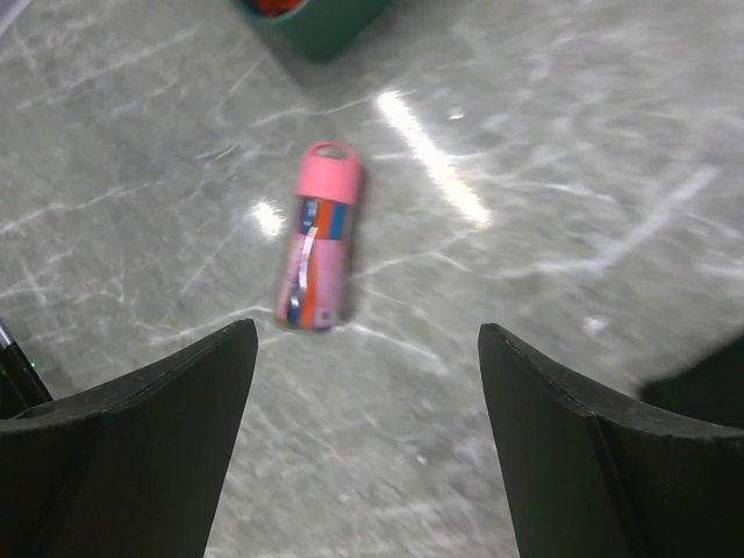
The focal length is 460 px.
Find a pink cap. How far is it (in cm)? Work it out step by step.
Pixel: (329, 169)
Edge pixels: (301, 167), (361, 177)
Apparent size = √((361 - 301)² + (177 - 167)²) = 61 px
Physical size ≈ 4.2 cm
Depth = focal length × physical size / apparent size = 460 × 4.2 / 61 = 31.7 cm
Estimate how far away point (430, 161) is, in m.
0.33
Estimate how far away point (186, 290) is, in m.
0.38
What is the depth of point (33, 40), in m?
0.40
